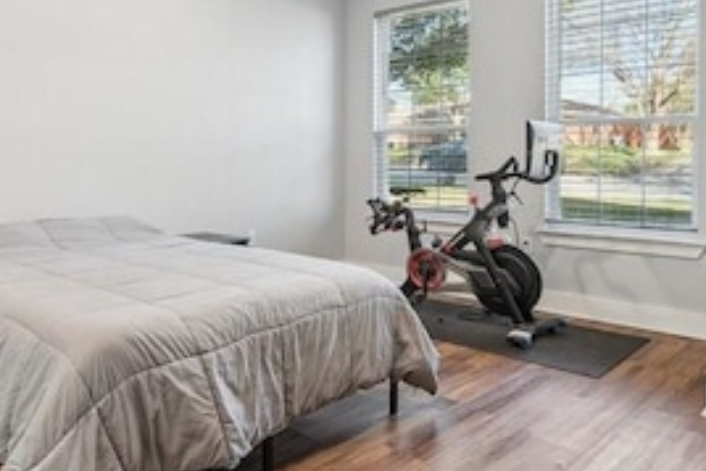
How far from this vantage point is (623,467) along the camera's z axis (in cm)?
266

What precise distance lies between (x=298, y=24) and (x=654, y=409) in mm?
3949

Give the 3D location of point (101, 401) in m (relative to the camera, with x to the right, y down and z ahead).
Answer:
(-0.72, 0.46, 1.74)

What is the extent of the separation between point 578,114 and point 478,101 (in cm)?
75

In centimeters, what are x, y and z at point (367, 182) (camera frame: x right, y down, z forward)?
(7, -51, 613)

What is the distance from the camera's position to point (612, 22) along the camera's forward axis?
4.78m

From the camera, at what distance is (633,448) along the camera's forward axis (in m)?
2.83

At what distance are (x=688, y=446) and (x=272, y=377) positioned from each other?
1731mm

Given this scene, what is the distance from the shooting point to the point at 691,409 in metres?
3.28

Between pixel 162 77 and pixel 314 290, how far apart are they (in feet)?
8.49

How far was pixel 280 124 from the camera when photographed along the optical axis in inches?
215

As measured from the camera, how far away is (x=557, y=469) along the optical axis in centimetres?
260

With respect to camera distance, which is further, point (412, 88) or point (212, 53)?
point (412, 88)

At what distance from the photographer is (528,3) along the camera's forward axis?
198 inches

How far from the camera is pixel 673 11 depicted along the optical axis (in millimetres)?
4569

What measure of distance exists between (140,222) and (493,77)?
2.95 meters

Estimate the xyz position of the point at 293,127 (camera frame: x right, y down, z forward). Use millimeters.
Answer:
(-570, -961, 5591)

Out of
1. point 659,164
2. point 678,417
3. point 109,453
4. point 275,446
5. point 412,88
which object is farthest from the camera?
point 412,88

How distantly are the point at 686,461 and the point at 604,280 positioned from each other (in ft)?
7.56

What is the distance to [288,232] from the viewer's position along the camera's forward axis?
18.5 ft

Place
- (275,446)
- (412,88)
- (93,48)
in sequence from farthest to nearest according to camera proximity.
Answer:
(412,88) > (93,48) > (275,446)

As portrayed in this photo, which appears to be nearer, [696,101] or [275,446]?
[275,446]
